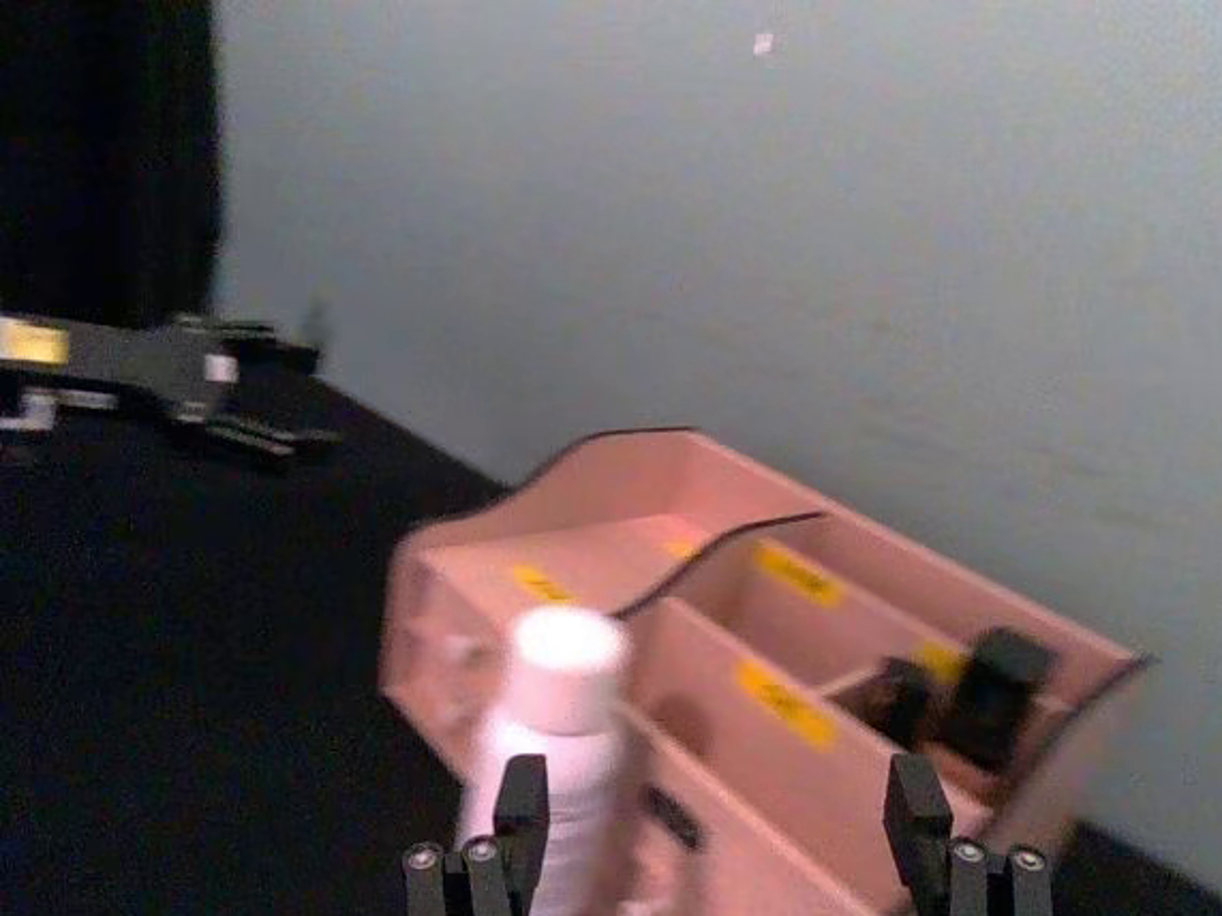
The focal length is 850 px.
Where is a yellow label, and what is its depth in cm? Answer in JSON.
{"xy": [758, 683], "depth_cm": 33.9}
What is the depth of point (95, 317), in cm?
92.4
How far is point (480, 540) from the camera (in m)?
0.430
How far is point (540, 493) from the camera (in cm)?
44.6
